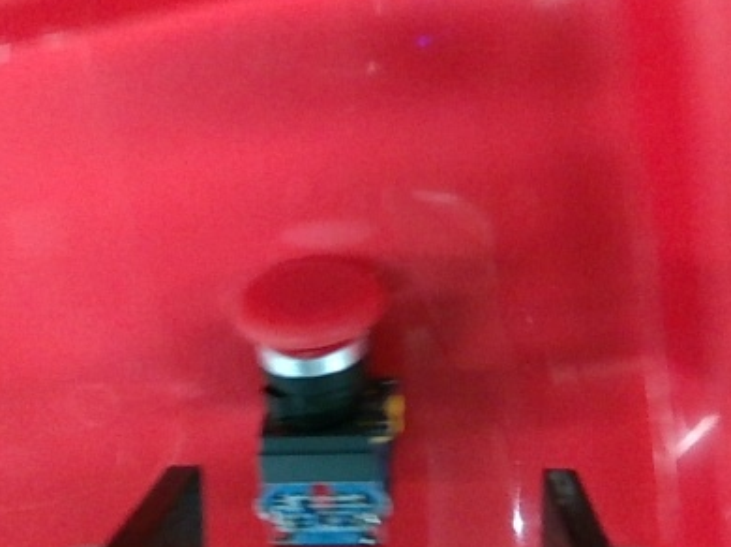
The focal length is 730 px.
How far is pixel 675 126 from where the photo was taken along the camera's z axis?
0.574 ft

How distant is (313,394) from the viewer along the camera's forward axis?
0.204 metres

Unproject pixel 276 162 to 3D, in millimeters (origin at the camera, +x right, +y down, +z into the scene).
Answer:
(-25, -31, 203)

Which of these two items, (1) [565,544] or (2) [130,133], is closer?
(1) [565,544]

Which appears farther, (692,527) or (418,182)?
(692,527)

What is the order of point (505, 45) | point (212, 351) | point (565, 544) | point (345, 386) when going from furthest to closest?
point (212, 351) > point (345, 386) > point (505, 45) > point (565, 544)

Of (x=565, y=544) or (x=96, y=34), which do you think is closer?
(x=565, y=544)

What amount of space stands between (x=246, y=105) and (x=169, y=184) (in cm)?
3.3

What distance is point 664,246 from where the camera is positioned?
19.5cm

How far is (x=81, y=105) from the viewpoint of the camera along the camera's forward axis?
7.90 inches

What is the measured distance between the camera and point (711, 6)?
0.159 metres

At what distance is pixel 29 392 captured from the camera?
9.53 inches

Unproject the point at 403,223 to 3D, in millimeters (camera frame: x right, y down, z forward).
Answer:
(11, -14, 207)

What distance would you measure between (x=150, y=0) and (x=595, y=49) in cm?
11.4

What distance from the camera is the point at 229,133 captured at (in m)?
0.200

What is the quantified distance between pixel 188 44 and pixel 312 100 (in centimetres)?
3.5

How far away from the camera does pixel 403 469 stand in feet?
0.796

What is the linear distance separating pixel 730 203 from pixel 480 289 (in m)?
0.072

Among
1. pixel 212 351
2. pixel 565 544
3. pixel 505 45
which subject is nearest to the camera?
pixel 565 544

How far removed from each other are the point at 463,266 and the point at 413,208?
0.023m

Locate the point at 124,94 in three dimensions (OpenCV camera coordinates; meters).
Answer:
(-0.065, -0.049, 0.198)

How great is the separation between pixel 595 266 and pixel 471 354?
0.046m

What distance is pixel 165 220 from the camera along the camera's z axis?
0.213 meters
